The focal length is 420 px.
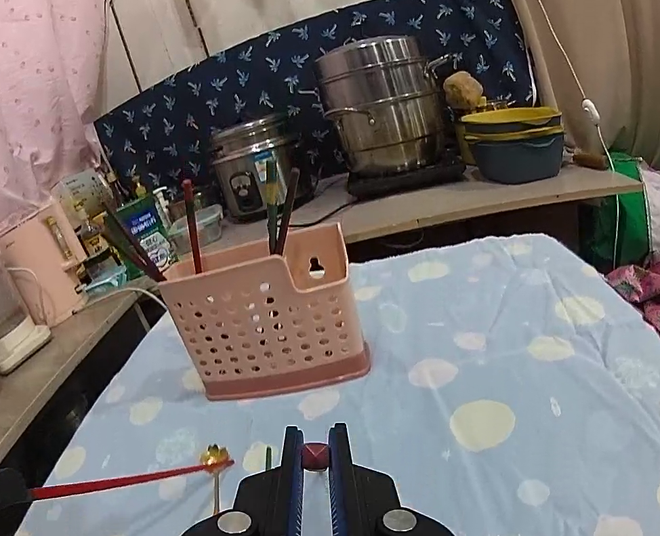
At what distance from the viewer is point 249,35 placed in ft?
4.136

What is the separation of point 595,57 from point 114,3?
1.612 meters

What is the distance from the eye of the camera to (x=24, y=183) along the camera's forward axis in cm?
97.0

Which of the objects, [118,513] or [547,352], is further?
[547,352]

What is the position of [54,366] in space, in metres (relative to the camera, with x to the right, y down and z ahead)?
(-0.444, 0.141, 0.558)

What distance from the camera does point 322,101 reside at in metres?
0.976

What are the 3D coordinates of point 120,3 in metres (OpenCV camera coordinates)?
(-0.750, -1.031, 1.204)

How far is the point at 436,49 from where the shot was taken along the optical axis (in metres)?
1.144

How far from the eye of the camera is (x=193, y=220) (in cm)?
38.0

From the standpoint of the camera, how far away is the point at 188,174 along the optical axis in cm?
139.3

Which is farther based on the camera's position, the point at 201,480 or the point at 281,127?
the point at 281,127

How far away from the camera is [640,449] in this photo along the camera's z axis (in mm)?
227

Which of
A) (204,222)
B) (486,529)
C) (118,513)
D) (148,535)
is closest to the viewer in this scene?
(486,529)

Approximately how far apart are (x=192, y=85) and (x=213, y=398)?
44.99 inches

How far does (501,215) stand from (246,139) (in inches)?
25.32

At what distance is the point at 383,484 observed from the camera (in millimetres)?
84

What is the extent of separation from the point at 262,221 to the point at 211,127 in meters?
0.463
